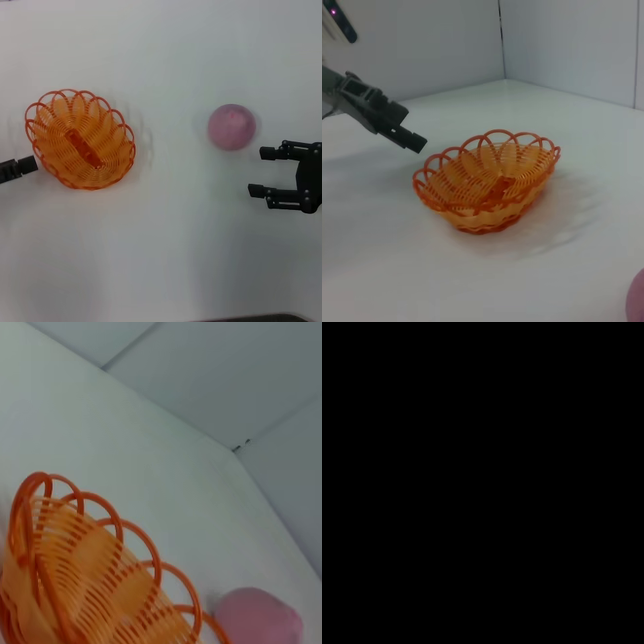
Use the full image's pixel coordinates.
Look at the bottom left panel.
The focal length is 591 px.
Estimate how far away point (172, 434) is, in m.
0.67
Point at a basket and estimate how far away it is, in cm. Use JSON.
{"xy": [92, 595], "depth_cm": 28.5}
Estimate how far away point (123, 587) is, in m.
0.29
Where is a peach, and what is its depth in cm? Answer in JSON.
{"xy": [259, 631], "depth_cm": 39.1}
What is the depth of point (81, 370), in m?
0.55
